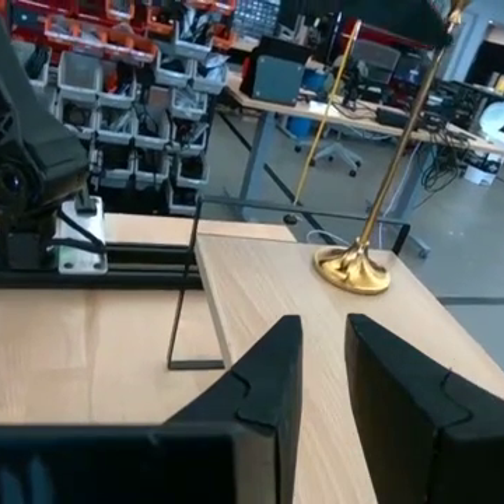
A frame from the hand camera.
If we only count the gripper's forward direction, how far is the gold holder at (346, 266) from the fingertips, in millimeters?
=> Approx. 249 millimeters
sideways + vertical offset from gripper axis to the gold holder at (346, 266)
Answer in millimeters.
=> 46 millimeters to the right and 86 millimeters down
